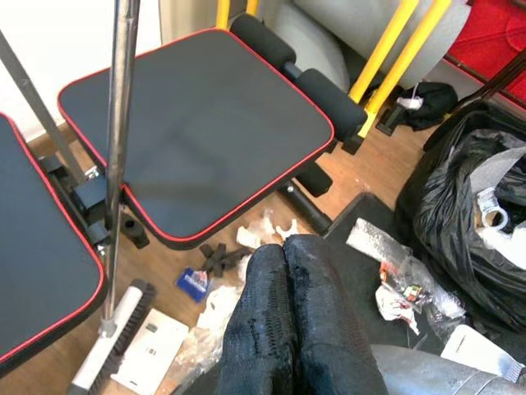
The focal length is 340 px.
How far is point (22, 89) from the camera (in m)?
0.495
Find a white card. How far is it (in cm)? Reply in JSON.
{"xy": [152, 350], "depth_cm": 64.9}
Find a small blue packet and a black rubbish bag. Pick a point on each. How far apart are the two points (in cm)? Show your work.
Small blue packet: at (196, 281), depth ≈ 71.6 cm
Black rubbish bag: at (472, 213), depth ≈ 76.8 cm
Offset across the image ≈ 63.8 cm
Depth offset = 76.8 − 71.6 = 5.2 cm
Total distance = √(offset across the image² + depth offset²) = √(63.8² + 5.2²) = 64.0 cm
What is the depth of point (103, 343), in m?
0.597
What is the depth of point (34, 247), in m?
0.321
